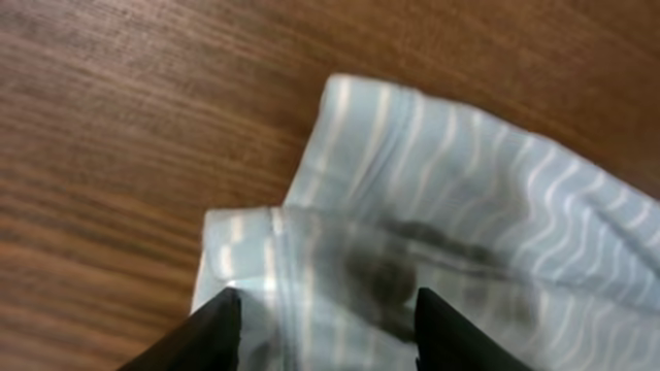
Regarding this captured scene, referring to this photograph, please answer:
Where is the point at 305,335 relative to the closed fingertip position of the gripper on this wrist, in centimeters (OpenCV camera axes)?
(-0.7, 1.6, 1.5)

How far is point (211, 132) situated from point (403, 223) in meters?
0.065

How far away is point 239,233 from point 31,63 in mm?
67

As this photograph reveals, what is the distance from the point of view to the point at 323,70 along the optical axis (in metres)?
0.093

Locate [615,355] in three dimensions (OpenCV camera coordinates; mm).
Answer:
(117, 70, 136)

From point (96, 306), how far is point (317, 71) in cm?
9.6

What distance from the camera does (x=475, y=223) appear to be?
0.368 ft

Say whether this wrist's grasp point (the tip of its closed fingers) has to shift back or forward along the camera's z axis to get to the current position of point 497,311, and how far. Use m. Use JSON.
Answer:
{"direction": "forward", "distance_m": 0.027}

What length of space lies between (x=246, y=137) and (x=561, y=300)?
0.128 m

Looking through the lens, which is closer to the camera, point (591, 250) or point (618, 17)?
point (618, 17)

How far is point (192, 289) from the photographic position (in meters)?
0.104

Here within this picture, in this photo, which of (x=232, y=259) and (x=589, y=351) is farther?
(x=589, y=351)

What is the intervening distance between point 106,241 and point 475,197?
114mm

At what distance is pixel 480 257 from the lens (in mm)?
117

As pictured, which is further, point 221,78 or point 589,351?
point 589,351

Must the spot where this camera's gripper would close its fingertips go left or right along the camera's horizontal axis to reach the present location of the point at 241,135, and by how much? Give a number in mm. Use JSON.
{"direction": "left", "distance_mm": 24}

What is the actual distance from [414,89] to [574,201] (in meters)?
0.073

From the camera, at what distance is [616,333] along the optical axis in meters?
0.135

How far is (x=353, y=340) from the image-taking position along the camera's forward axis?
11.3cm

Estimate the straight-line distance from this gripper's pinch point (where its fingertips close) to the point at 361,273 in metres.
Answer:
0.018

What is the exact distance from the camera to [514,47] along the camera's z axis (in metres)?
0.100

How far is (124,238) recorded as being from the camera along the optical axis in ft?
0.316

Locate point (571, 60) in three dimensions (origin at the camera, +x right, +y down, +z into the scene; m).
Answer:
(0.075, -0.039, 0.104)

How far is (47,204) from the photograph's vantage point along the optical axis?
91mm

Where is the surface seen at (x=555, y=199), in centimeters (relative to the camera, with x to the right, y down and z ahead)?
(7.8, 0.5, 11.5)
